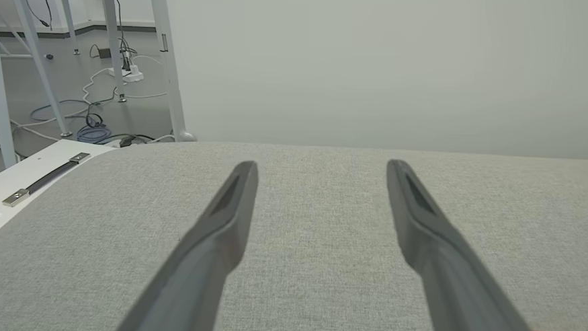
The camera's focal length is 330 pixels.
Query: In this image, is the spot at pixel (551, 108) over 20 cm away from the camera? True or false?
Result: true
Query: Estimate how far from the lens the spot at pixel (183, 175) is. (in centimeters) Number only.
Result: 39.1
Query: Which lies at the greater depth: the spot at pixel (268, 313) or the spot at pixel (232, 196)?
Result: spot at pixel (268, 313)
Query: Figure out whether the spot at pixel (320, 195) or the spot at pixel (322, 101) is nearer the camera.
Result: spot at pixel (320, 195)
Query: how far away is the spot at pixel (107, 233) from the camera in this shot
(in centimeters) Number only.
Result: 31.3
